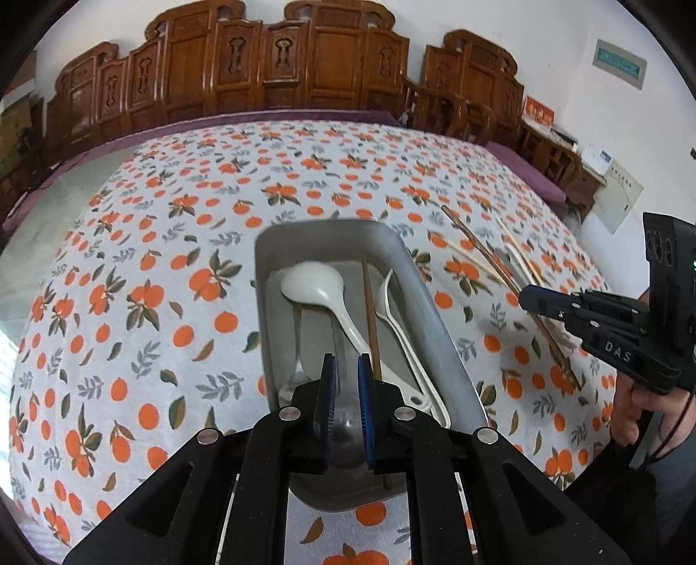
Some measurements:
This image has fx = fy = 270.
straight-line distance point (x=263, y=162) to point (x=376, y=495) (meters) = 0.459
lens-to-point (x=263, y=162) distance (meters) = 0.390
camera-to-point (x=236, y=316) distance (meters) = 0.215
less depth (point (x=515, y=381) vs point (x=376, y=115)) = point (x=515, y=381)
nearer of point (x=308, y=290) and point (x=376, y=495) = point (x=376, y=495)
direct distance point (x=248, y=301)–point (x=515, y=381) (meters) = 0.262
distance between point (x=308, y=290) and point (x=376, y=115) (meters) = 1.153
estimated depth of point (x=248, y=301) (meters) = 0.226
